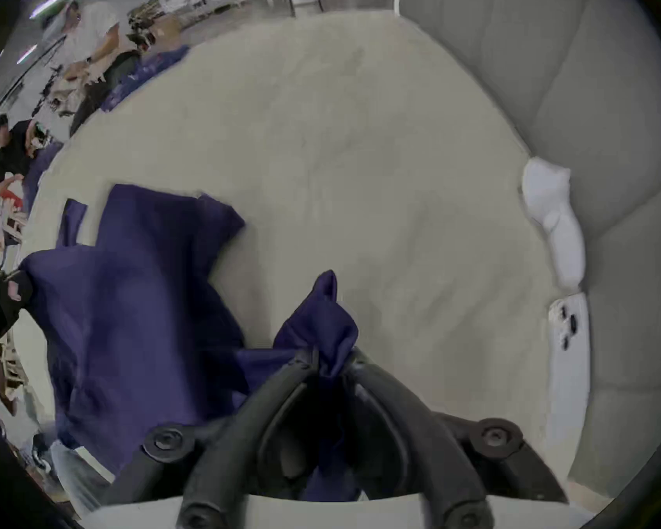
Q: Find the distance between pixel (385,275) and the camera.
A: Approximately 16.0 cm
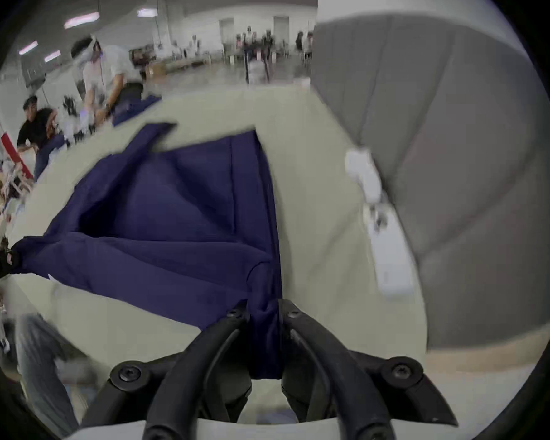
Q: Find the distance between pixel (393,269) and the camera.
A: Approximately 22.3 cm
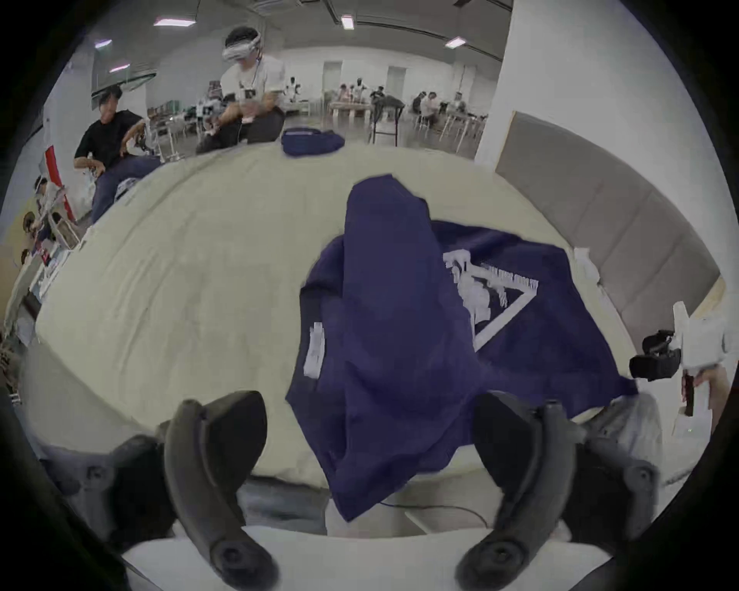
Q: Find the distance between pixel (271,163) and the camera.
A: Approximately 64.3 cm
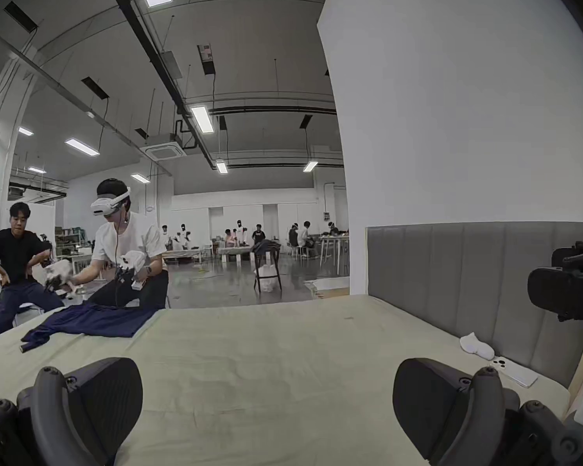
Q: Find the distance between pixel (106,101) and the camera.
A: Approximately 424.6 cm
